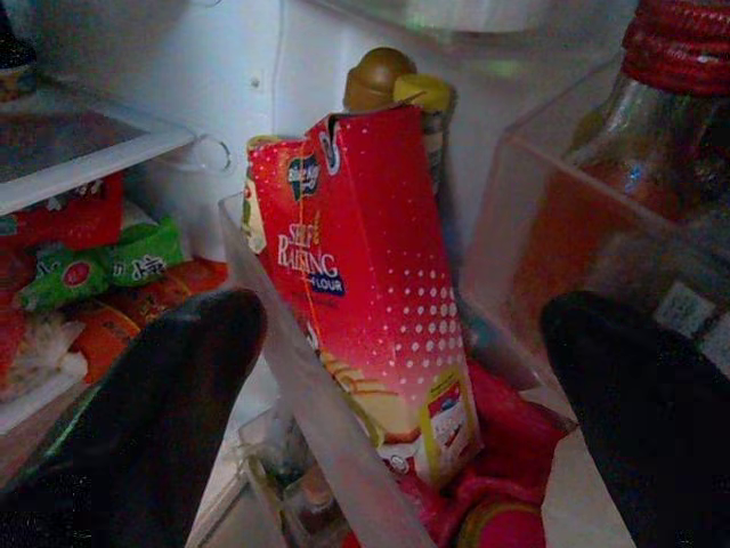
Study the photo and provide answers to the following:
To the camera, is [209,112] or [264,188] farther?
[209,112]

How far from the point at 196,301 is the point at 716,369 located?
85 millimetres

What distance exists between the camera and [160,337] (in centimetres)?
7.1

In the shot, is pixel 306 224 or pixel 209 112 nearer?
pixel 306 224

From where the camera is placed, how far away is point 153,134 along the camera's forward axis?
0.485 metres

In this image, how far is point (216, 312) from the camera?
0.270 ft

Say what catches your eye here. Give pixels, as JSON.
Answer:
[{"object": "fridge door bin", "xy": [339, 446]}, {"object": "red flour carton", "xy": [365, 297]}]

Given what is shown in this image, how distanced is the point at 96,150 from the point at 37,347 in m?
0.199

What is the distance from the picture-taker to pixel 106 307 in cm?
49.4

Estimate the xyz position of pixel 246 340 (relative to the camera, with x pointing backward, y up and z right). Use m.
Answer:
(-0.095, -0.015, -0.025)

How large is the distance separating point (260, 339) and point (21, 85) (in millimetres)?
573

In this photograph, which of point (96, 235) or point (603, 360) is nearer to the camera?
point (603, 360)

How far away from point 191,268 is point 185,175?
0.370 ft

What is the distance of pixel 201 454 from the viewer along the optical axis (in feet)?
0.243

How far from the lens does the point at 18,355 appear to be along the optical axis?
426mm

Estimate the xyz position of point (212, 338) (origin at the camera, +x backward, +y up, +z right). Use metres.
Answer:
(-0.077, -0.012, -0.026)

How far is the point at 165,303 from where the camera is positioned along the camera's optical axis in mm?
538

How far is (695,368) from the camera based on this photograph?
2.60 inches
